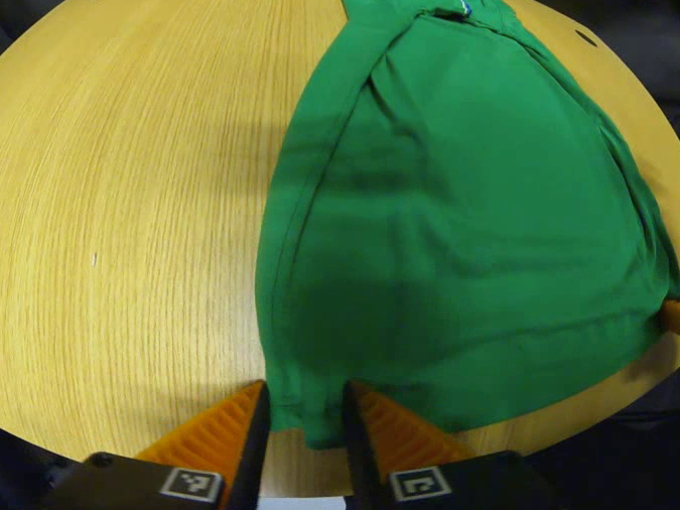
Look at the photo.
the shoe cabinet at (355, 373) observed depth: Not in frame
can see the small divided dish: No
the round wooden table at (93, 195) camera range: 19 centimetres
